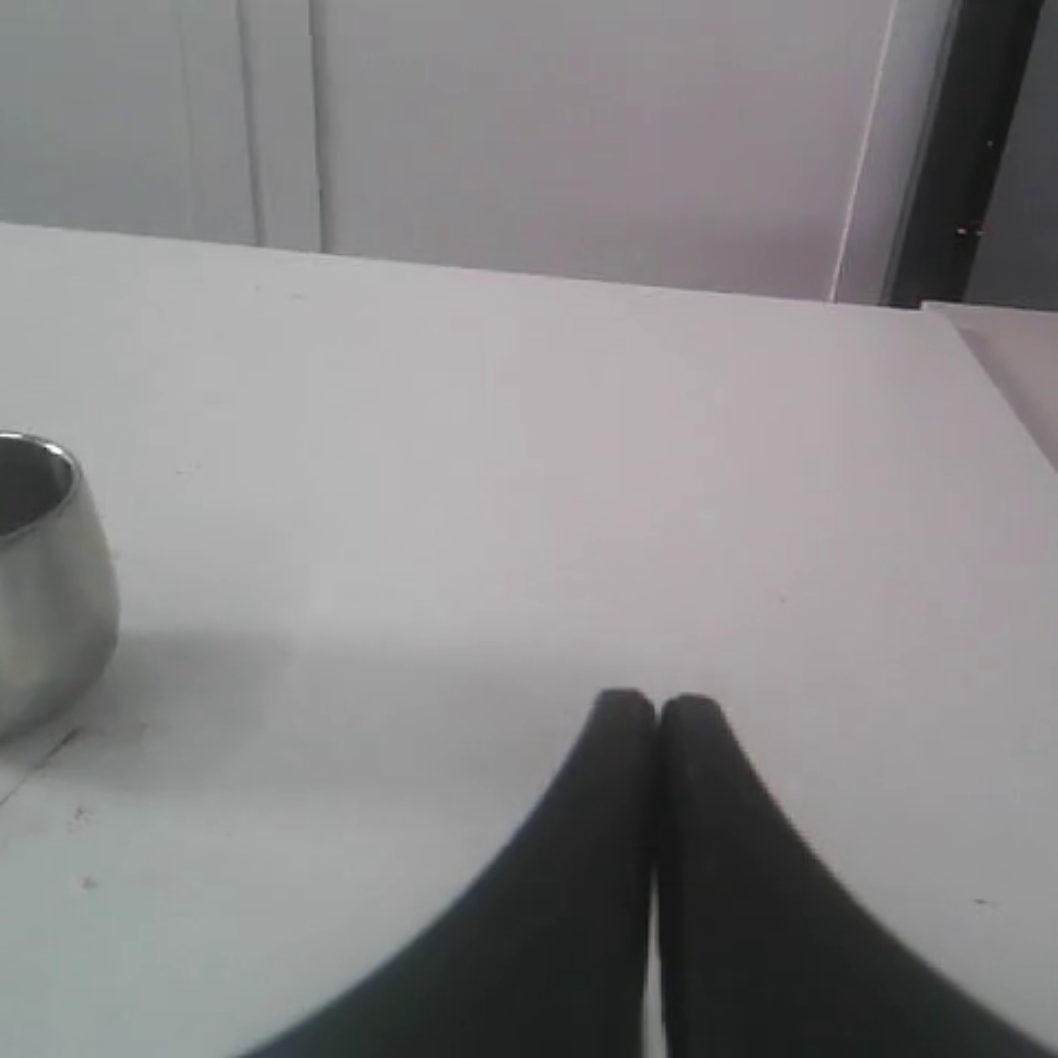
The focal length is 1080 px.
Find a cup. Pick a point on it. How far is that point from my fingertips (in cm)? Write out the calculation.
Where the fingertips would meet: at (653, 767), depth ≈ 12.0 cm
Cup: at (23, 583), depth ≈ 32.5 cm
Forward = object depth - fingertip depth = 32.5 - 12.0 = 20.5 cm
Right of the fingertips ≈ -18.8 cm
Down from the fingertips ≈ -0.1 cm
Straight-line distance = sqrt(forward^2 + right^2 + down^2) = sqrt(20.5^2 + (-18.8)^2 + (-0.1)^2) = 27.8 cm
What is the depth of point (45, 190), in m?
0.853
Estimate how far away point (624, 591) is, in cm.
46.5
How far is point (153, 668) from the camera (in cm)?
39.3
